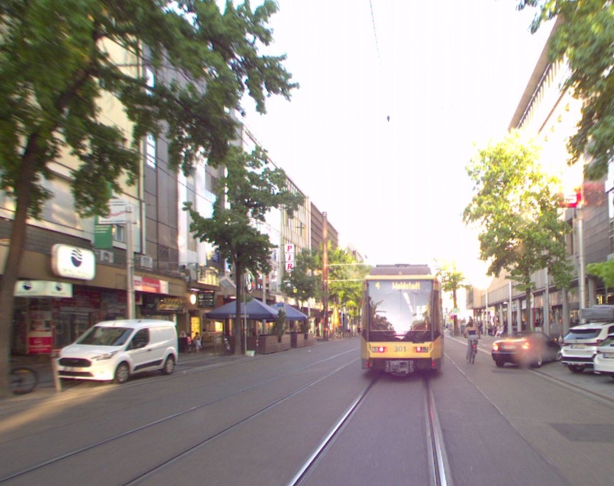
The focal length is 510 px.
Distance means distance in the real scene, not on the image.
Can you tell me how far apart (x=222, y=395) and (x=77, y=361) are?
528cm

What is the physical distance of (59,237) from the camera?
22.4m

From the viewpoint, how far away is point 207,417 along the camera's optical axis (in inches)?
354

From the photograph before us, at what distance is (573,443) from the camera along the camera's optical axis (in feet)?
19.3

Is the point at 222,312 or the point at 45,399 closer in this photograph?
the point at 45,399

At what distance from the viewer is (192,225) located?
28074 millimetres

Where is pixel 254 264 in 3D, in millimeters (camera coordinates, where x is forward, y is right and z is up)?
(31310, -2783, -1395)

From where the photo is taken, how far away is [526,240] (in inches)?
924

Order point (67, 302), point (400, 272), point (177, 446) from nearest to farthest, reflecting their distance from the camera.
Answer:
point (177, 446)
point (400, 272)
point (67, 302)

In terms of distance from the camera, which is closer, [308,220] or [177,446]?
[177,446]

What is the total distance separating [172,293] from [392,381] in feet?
47.1

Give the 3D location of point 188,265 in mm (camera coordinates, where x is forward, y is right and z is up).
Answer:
(30678, -6325, -1431)

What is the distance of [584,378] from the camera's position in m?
13.5

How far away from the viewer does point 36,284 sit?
59.6 feet

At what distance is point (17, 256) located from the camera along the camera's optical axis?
1351 cm

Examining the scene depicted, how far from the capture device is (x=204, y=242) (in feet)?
98.2

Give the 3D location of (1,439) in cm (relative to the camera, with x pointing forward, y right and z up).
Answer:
(801, -430, -284)

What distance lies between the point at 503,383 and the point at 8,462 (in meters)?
10.8

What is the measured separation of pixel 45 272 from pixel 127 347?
3.55 metres

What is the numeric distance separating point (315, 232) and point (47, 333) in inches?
2014

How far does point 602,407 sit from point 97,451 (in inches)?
333

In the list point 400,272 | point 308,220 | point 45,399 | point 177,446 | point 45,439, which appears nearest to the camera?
point 177,446

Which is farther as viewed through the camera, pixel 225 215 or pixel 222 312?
pixel 222 312
